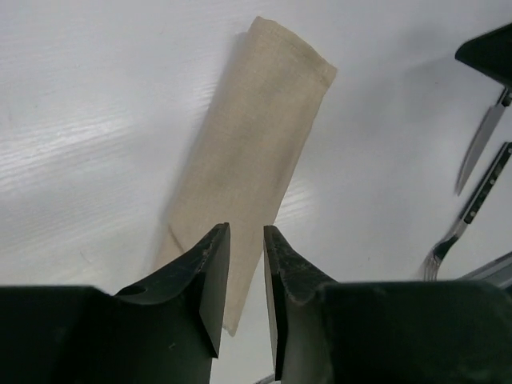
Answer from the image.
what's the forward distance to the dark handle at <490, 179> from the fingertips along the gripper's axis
0.168 metres ahead.
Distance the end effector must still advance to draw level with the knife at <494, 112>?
The knife at <494, 112>: 0.227 metres.
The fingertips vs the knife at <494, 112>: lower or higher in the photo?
In the photo, the fingertips appear lower than the knife at <494, 112>.
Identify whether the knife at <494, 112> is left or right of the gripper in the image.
That's right.
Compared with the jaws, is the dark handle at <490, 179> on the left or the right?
The answer is right.
